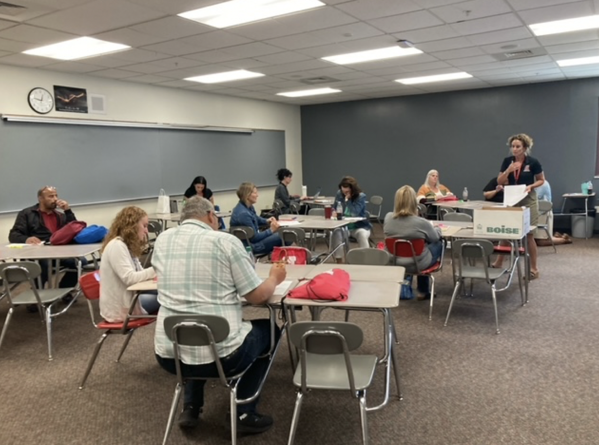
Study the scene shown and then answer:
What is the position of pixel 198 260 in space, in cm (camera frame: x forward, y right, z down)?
(223, -47, 18)

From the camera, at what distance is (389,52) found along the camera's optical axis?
604cm

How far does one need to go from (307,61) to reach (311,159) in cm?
534

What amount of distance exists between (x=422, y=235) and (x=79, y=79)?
5303 mm

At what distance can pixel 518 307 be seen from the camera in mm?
4535

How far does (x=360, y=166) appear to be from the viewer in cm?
1103

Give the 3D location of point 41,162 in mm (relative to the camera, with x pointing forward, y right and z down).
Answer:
(6340, -3421, -797)

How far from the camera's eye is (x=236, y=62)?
246 inches

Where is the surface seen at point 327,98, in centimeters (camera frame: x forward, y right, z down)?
(1044, 61, -270)

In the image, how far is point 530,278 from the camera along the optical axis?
18.0 ft

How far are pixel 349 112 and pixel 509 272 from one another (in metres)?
7.31

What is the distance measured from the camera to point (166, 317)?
7.24ft

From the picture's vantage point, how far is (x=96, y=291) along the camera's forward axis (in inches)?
126

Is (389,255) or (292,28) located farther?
(292,28)

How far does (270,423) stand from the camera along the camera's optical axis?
2590mm

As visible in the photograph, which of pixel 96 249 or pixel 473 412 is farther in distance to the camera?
pixel 96 249

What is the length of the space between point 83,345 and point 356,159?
8.19 m

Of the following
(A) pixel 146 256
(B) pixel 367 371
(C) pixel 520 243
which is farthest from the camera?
(A) pixel 146 256

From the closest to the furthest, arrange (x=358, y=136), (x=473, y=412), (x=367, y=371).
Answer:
(x=367, y=371) < (x=473, y=412) < (x=358, y=136)

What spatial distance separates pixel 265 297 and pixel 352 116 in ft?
30.1

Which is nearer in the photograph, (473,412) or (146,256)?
(473,412)

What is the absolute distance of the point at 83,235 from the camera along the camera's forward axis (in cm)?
454

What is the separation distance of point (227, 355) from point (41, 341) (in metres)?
2.51
